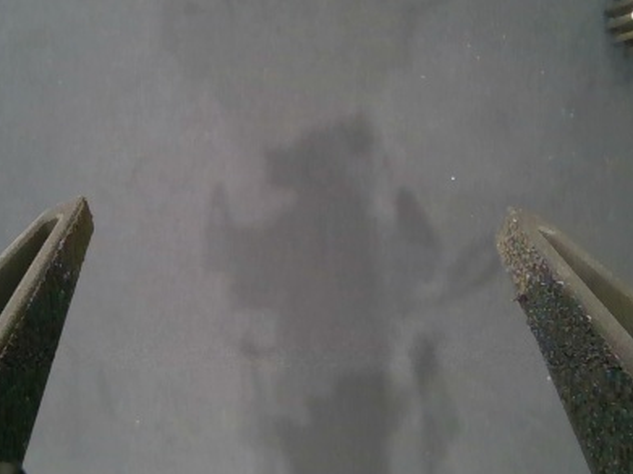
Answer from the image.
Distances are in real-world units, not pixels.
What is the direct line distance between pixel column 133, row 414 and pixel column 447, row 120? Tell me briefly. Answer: My estimate is 0.271 m.
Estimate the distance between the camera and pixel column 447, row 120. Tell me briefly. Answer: Looks like 0.300 m.
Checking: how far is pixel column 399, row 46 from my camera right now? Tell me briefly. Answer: It's 0.292 m away.
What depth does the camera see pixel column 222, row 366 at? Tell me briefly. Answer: 0.333 m from the camera.
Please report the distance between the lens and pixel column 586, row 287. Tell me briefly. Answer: Depth: 0.104 m.
